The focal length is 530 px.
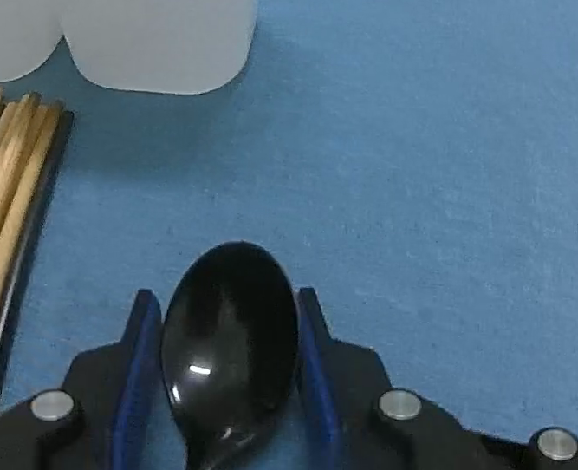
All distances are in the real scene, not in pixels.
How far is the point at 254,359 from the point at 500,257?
7.7 cm

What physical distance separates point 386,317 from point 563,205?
0.238 feet

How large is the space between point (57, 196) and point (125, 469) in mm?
100

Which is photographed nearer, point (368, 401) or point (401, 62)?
point (368, 401)

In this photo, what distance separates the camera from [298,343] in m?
0.119

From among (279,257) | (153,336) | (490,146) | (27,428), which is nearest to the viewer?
(27,428)

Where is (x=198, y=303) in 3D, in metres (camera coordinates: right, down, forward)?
(-0.020, 0.016, 0.120)

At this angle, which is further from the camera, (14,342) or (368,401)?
(14,342)

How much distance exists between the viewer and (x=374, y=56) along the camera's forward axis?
0.612ft

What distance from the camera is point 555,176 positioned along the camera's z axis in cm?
16.1

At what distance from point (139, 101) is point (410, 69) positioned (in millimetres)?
96

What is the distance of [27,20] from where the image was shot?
15.7cm

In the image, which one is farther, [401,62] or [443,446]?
[401,62]

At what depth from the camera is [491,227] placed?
15.0 cm

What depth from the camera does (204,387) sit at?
109 millimetres

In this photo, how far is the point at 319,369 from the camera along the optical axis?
97 millimetres

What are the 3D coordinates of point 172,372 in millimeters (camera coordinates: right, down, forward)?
(-25, 30, 113)

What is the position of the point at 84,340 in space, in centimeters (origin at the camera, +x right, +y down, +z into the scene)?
(-5.1, 2.8, 12.7)

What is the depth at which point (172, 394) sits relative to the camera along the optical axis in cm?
11.0

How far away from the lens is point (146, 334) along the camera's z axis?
11.4 centimetres

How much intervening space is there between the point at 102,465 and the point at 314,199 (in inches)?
3.94

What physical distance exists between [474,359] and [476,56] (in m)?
0.119

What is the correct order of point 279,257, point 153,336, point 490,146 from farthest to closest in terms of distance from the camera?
point 490,146 > point 279,257 > point 153,336
